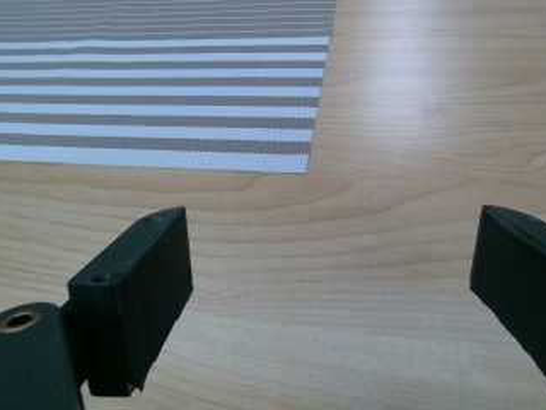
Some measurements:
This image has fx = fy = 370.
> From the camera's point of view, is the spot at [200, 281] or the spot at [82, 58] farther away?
spot at [82, 58]
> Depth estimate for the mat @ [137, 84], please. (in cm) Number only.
29.5
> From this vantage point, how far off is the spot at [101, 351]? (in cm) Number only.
6.6
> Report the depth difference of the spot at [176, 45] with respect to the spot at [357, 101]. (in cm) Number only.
8.1
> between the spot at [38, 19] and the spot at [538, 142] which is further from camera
spot at [38, 19]
